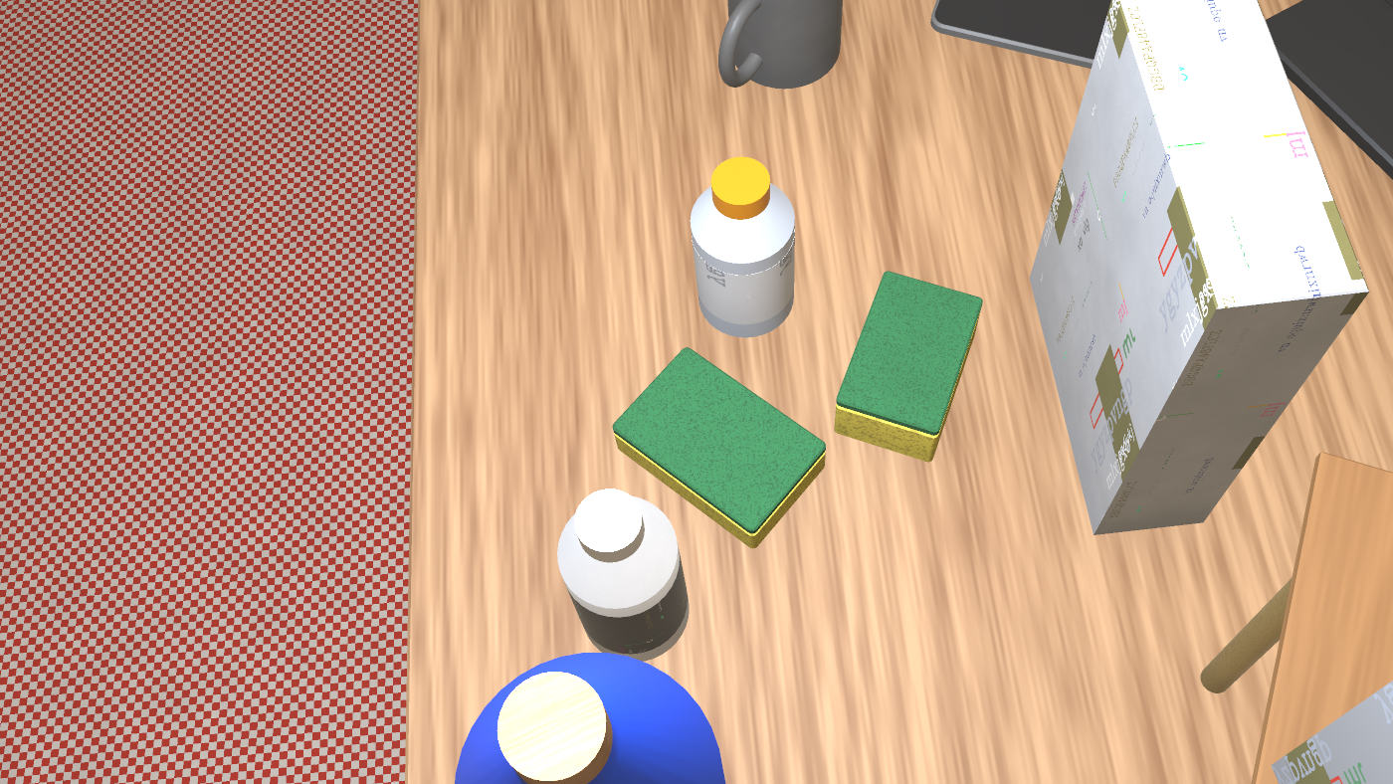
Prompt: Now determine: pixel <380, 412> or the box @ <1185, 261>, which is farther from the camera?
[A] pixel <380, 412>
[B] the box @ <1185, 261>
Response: A

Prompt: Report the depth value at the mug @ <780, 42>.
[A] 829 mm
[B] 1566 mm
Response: A

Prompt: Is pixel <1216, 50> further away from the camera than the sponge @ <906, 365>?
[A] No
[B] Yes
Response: A

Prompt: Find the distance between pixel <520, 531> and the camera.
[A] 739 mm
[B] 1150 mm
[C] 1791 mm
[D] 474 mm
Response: A

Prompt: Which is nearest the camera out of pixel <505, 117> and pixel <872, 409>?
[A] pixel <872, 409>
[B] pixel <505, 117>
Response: A

